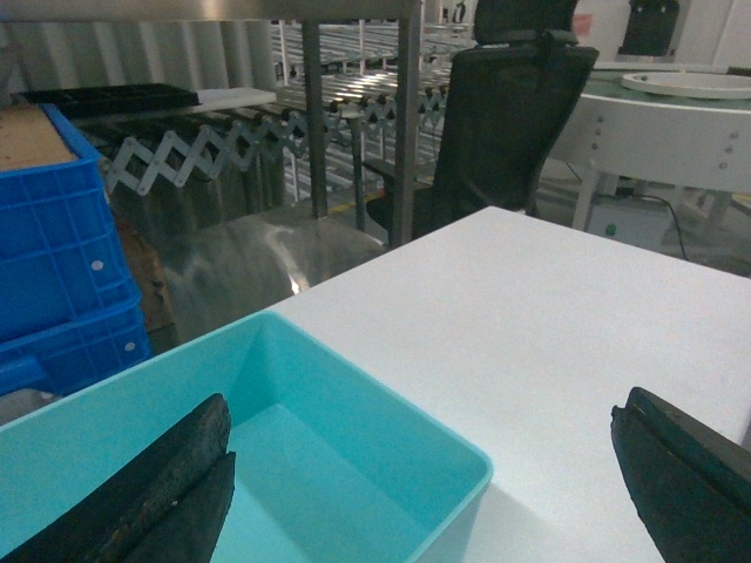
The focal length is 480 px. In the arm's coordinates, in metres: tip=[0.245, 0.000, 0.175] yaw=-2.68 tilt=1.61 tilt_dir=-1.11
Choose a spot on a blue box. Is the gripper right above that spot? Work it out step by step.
Blue box: at (340, 388)
Where the gripper would land: below the image
Offset right in the image ≈ -0.045 m
Offset up in the image ≈ 0.207 m
Image right, in the arm's axes = (cos(yaw), sin(yaw)) = (cos(-2.68), sin(-2.68)) = (-0.895, -0.445)
Image up, in the arm's axes = (-sin(yaw), cos(yaw)) = (0.445, -0.895)
Move = offset right × image right + offset up × image up = -0.045 × (-0.895, -0.445) + 0.207 × (0.445, -0.895) = (0.132, -0.165) m
New position = tip + move = (0.245, 0.000) + (0.132, -0.165) = (0.377, -0.165) m
Length of the move = √(0.132² + (-0.165)²) = 0.211 m
Lined up (within 0.02 m)? 0.211 ≥ 0.02, so no
